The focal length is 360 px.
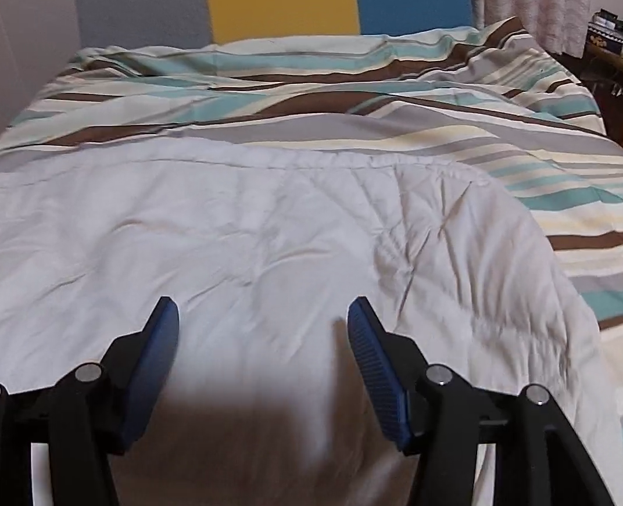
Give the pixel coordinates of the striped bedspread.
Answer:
[610,247]

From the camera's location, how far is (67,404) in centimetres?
5.8

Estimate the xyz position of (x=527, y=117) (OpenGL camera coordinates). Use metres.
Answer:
(0.285, 0.161, -0.375)

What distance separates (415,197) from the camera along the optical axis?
195mm

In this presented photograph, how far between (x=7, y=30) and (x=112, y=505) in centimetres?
162.4

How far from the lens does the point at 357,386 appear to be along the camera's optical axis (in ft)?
0.395

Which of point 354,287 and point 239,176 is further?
point 239,176

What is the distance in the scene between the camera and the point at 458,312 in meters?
0.144

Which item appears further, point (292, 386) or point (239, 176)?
point (239, 176)

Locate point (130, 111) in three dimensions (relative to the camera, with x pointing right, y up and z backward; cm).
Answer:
(-27.0, 21.2, -45.9)

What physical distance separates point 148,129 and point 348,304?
38.0cm

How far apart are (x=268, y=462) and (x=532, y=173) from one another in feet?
1.072

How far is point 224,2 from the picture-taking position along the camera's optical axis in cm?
70.0

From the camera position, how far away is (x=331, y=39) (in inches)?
30.54

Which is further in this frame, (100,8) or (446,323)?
(100,8)

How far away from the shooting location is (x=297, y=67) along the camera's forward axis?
2.462 feet

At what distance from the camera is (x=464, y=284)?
0.496 feet

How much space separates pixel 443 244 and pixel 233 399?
118 millimetres
